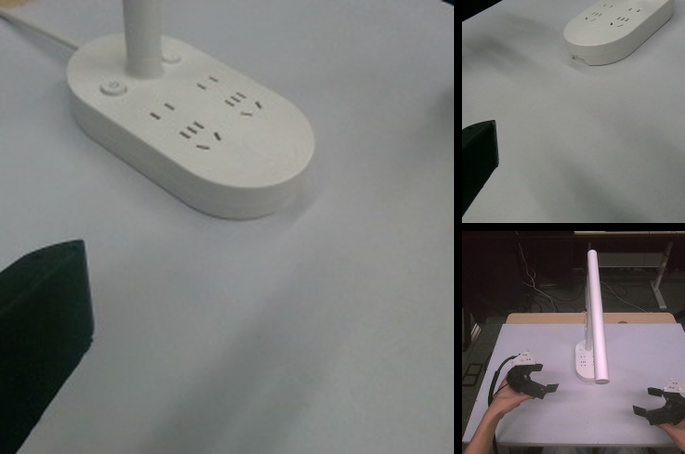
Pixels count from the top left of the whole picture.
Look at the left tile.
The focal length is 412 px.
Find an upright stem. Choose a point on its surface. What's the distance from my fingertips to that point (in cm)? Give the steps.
Where the fingertips would meet: at (285, 254), depth ≈ 11.4 cm
Upright stem: at (142, 33), depth ≈ 24.5 cm
Ahead = object depth - fingertip depth = 24.5 - 11.4 = 13.1 cm
Right of the fingertips ≈ -7.4 cm
Down from the fingertips ≈ -12.4 cm
Straight-line distance = √(ahead² + right² + down²) = √(13.1² + (-7.4)² + (-12.4)²) = 19.5 cm
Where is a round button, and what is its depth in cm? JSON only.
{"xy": [112, 88], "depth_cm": 25.6}
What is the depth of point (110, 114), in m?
0.245
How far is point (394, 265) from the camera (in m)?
0.250
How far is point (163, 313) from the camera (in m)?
0.209
